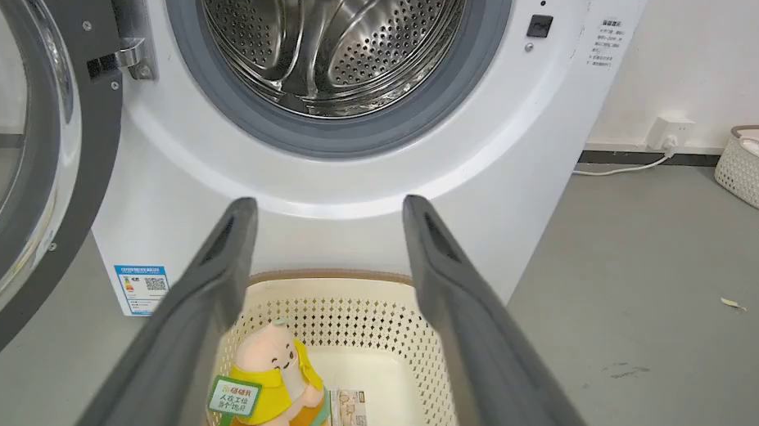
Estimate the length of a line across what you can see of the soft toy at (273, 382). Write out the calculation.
True span ≈ 10.2 cm
Edge pixels: (237, 349), (301, 408)
Span in the image = √((301 − 237)² + (408 − 349)²) = 87 px
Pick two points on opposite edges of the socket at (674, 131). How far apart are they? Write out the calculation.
True span ≈ 10.2 cm
Edge pixels: (649, 131), (689, 131)
Span in the image = 689 − 649 = 40 px
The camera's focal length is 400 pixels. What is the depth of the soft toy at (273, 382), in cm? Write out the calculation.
Distance = focal length × true span / span in the image = 400 × 10.2 / 87 = 46.9 cm
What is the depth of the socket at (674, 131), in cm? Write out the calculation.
Distance = focal length × true span / span in the image = 400 × 10.2 / 40 = 102.0 cm
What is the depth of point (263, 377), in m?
0.433
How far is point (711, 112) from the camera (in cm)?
106.3
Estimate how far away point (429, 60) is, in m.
0.451
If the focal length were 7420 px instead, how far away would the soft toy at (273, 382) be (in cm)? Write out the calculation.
Distance = focal length × true span / span in the image = 7420 × 10.2 / 87 = 869.9 cm
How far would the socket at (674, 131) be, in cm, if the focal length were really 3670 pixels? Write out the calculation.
Distance = focal length × true span / span in the image = 3670 × 10.2 / 40 = 935.9 cm
